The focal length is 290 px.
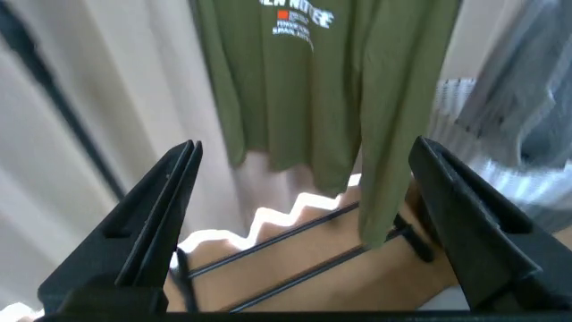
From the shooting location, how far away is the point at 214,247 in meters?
1.005

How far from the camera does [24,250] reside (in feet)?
2.559

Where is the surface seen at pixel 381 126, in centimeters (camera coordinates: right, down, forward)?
(16.2, -5.0, 46.4)

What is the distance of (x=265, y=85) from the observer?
21.84 inches

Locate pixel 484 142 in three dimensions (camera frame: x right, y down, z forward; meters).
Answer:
(0.470, -0.034, 0.659)

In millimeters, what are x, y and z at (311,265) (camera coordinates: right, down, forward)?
(104, 342, 931)

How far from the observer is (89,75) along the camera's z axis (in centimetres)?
57.2

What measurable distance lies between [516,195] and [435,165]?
75.2 cm

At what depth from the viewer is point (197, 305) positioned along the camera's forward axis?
0.863 meters

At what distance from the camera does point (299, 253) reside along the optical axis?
3.162ft

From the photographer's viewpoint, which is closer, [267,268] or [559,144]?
[559,144]

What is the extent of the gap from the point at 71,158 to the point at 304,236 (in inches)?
27.74

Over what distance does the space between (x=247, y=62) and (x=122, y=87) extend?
28.1 cm

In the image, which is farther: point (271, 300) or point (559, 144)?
point (271, 300)

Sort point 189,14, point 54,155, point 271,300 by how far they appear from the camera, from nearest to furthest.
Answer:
point 189,14 < point 54,155 < point 271,300

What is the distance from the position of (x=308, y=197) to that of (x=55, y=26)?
81.6 centimetres

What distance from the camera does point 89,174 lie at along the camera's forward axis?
0.731 metres

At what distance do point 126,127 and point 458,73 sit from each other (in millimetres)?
922

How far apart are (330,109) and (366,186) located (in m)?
0.178

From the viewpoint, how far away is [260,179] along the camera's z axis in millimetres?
919

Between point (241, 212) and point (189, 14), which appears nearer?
point (189, 14)

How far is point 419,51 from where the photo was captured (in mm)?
370

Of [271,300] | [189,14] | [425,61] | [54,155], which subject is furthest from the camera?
[271,300]
